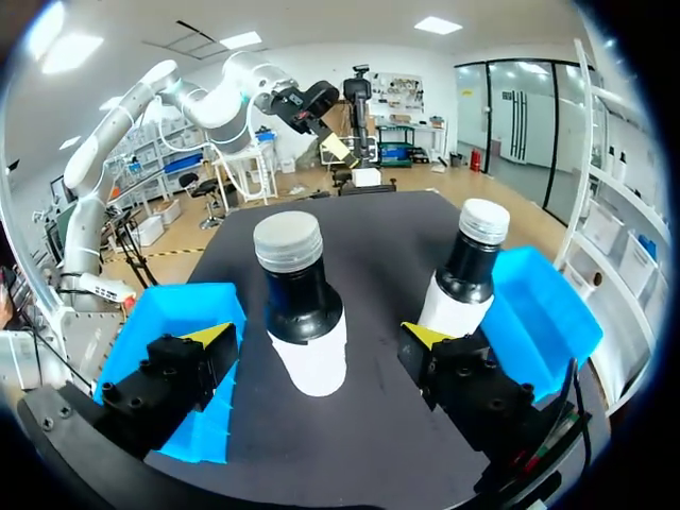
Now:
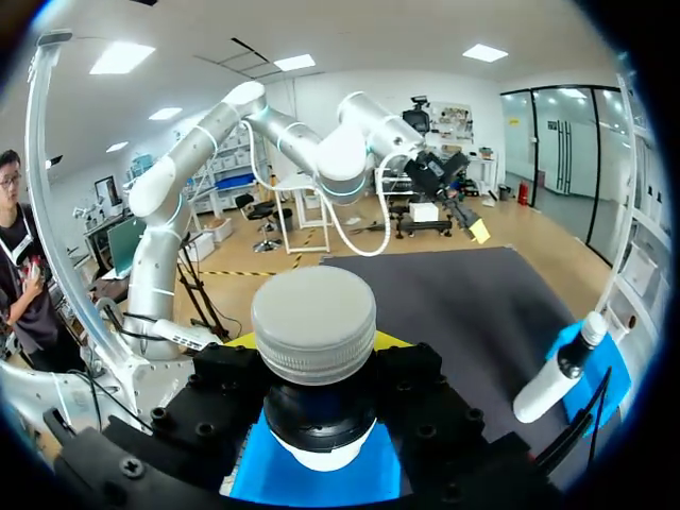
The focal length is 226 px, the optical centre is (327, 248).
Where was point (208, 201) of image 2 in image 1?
[158, 185]
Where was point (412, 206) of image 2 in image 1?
[354, 172]
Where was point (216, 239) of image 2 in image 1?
[165, 222]
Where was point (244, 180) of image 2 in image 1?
[192, 160]
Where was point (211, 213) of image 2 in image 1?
[161, 197]
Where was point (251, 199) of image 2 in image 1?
[195, 177]
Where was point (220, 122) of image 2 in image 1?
[136, 99]
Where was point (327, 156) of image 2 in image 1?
[207, 108]
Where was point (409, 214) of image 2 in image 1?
[352, 180]
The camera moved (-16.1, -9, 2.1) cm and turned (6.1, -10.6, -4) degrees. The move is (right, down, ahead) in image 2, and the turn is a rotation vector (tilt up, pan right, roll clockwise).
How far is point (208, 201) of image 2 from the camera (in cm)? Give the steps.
In image 1: (158, 185)
Lens distortion: too large to triangulate
Depth by eye: about 405.7 cm
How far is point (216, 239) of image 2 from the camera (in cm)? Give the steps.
In image 1: (165, 222)
Lens distortion: too large to triangulate
Depth by eye: about 283.9 cm
